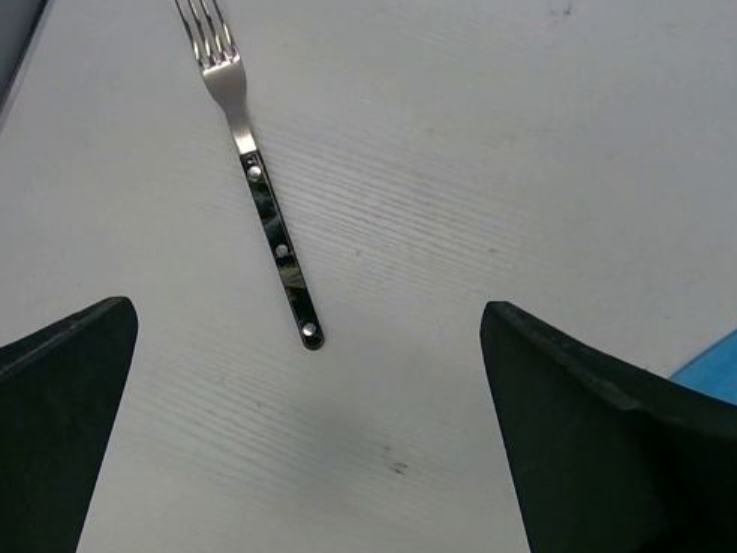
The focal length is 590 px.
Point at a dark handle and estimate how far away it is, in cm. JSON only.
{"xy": [261, 186], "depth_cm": 32.5}
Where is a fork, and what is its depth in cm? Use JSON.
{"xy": [210, 39], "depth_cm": 34.2}
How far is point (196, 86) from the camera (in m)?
0.341
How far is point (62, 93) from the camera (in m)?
0.345
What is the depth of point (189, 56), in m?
0.342
